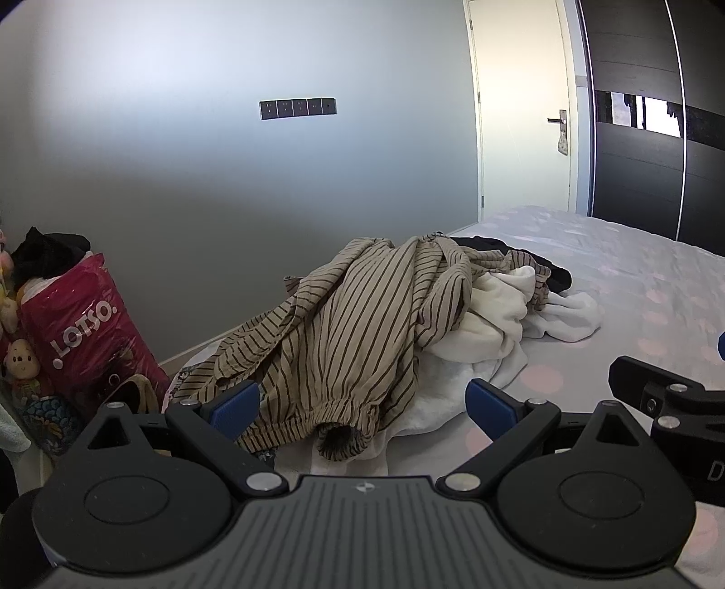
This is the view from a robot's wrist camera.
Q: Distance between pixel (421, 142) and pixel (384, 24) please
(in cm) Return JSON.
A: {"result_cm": 85.0}
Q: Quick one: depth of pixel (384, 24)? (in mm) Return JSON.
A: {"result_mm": 1544}
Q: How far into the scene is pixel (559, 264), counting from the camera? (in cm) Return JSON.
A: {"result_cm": 88.4}
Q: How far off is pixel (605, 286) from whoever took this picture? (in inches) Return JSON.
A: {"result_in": 29.2}
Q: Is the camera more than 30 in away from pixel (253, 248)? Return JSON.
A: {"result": true}
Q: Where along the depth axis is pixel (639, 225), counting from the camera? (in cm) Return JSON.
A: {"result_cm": 182.5}
